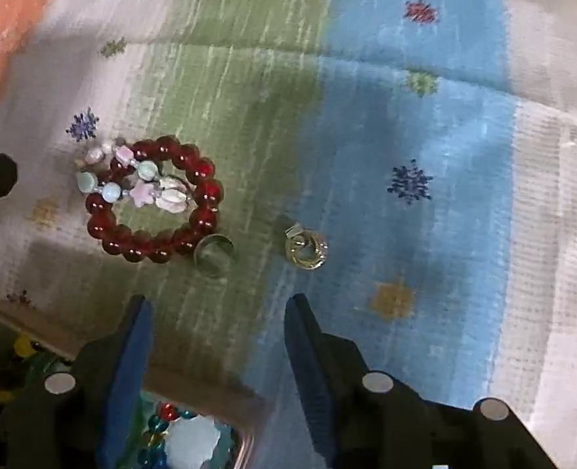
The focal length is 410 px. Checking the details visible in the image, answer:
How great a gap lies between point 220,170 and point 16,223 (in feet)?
0.417

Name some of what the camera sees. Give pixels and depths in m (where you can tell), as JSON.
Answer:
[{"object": "silver ring", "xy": [213, 255]}, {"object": "pastel bead bracelet", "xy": [131, 178]}, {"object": "gold ring", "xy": [305, 247]}, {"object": "striped cloth", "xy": [417, 61], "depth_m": 0.210}]

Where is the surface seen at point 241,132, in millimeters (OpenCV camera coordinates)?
(-24, -54, 207)

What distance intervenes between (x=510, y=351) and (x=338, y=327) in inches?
3.45

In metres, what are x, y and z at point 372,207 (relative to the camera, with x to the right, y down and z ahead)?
(0.041, -0.013, 0.193)

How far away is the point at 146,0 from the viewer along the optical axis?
235 mm

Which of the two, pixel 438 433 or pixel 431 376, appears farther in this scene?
pixel 431 376

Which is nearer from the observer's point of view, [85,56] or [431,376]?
[431,376]

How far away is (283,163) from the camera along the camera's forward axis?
201mm

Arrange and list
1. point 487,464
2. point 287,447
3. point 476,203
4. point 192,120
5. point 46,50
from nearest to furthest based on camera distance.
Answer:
point 487,464, point 287,447, point 476,203, point 192,120, point 46,50

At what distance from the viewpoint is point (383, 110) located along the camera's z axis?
0.204 meters

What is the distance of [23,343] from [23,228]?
0.226 feet

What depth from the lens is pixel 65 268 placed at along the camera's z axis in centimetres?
19.3

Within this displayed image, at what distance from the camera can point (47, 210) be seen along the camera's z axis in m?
0.200

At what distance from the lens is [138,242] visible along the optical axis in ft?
0.637

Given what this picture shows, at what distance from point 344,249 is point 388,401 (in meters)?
0.115

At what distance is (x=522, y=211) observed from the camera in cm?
18.6

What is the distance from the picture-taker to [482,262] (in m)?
0.181
